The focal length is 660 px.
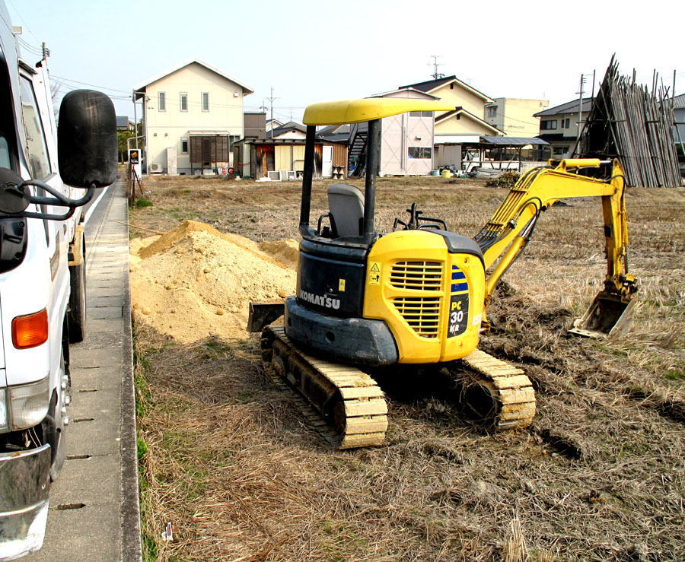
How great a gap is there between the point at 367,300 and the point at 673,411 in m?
2.74

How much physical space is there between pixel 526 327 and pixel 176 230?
798 cm

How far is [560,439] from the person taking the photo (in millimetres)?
5012

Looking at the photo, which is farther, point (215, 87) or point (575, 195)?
point (215, 87)

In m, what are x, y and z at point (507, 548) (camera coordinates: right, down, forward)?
(0.90, 1.46, 3.63)

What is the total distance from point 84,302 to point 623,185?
5920mm

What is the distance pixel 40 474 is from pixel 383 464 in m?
2.51

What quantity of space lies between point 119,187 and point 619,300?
27.9 m

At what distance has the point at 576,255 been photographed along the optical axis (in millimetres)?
12867

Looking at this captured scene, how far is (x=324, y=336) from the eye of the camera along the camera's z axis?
17.1 feet

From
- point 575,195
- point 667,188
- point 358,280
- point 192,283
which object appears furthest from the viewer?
point 667,188

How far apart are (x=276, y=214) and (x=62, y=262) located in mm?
16547

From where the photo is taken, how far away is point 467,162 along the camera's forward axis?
4850 cm

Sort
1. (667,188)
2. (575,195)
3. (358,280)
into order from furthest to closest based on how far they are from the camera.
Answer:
(667,188)
(575,195)
(358,280)

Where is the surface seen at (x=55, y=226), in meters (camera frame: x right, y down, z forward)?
(-1.78, -0.34, 4.12)

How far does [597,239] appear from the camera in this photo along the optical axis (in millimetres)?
15000

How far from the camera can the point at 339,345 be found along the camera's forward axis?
5141 mm

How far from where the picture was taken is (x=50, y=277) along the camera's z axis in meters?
3.19

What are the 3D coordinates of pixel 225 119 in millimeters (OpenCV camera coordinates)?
(-8010, -11114, 45500)

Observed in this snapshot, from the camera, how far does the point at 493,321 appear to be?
26.5 ft

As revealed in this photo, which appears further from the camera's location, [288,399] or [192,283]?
[192,283]

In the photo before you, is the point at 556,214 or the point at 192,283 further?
the point at 556,214

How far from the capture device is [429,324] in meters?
5.04
